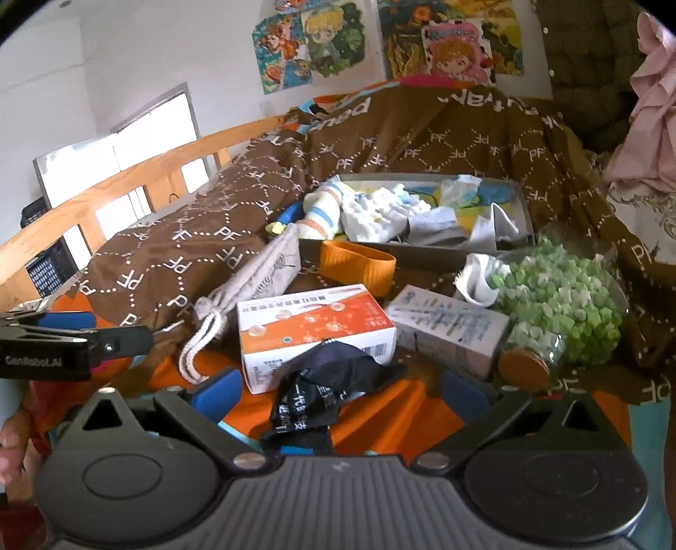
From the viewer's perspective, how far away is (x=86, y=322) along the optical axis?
8.03 inches

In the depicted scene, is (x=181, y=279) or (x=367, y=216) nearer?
(x=181, y=279)

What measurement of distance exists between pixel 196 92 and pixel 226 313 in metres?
1.600

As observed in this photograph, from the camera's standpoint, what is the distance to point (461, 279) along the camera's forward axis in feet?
0.803

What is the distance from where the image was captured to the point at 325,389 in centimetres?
22.5

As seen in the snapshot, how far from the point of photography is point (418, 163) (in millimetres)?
586

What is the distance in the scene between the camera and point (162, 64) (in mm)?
1203

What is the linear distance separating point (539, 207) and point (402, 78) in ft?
1.961

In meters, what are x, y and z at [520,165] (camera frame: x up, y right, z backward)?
(0.233, 0.321, -0.464)

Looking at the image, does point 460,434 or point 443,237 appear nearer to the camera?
point 460,434

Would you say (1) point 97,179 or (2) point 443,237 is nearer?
(2) point 443,237

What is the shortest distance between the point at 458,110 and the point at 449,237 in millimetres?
441

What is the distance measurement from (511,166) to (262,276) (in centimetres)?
50.7

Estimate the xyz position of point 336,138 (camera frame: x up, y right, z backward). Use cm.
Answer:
(36.6, -1.3, -67.6)

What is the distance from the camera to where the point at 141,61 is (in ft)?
3.977

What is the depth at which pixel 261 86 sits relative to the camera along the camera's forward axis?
1156mm

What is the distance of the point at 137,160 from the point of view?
1688mm

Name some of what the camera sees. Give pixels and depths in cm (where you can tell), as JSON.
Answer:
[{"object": "pale grey box", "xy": [447, 330], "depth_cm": 25.7}, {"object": "shallow grey tray", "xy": [524, 203], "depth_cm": 40.0}, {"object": "crumpled black packet", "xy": [320, 389], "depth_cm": 22.4}, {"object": "striped sock", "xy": [325, 211], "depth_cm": 44.5}, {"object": "orange band", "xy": [359, 262]}]
